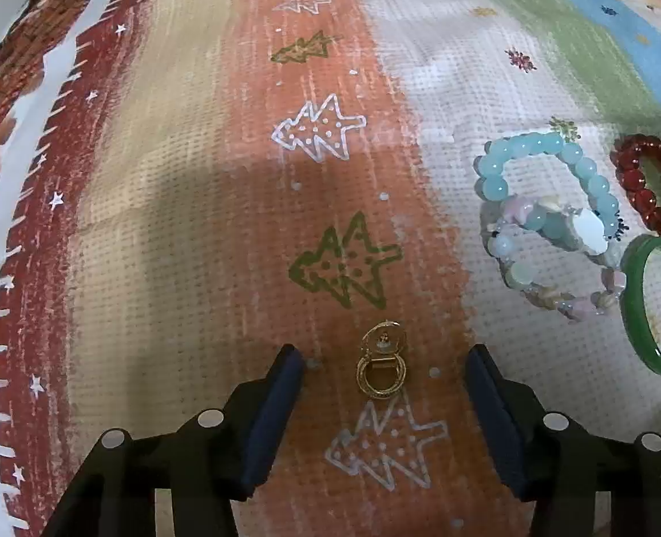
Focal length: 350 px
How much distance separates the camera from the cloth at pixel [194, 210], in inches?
5.8

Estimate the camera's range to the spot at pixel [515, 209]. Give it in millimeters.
134

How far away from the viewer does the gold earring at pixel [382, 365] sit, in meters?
0.119

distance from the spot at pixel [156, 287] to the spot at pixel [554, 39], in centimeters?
29.8

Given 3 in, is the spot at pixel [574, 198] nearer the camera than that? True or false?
False.

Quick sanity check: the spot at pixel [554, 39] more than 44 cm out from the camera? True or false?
False.

